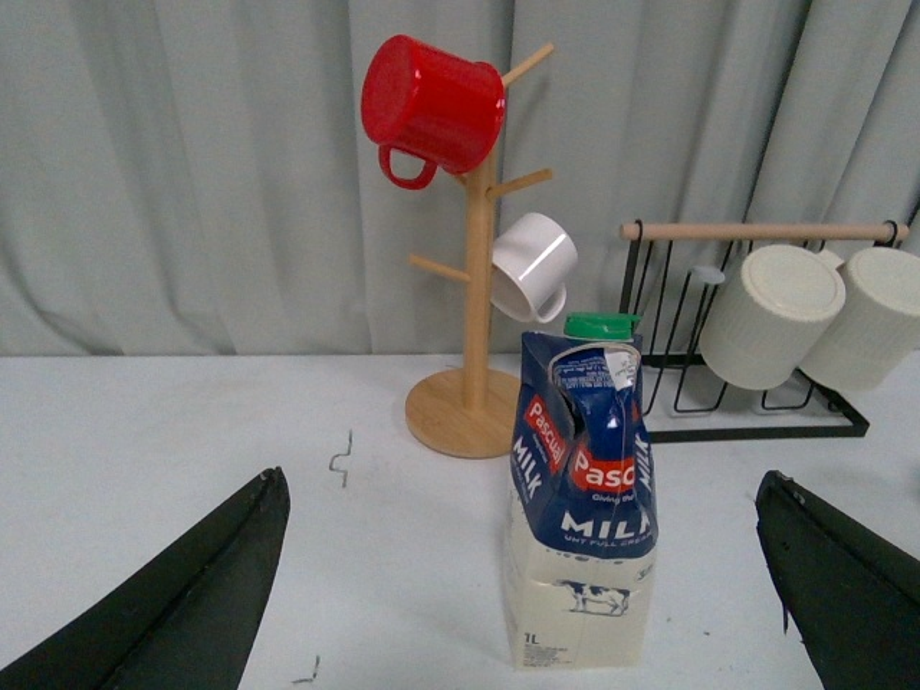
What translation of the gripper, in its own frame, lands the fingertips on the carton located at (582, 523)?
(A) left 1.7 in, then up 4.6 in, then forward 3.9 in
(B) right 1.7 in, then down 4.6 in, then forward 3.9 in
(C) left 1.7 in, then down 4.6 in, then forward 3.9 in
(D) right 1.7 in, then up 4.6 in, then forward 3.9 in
B
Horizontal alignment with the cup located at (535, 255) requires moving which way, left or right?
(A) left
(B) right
B
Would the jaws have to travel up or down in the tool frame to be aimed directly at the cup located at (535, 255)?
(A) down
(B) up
A
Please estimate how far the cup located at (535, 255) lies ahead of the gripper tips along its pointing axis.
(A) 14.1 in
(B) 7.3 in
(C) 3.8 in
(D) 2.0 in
A
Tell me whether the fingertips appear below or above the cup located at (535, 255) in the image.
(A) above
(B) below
B
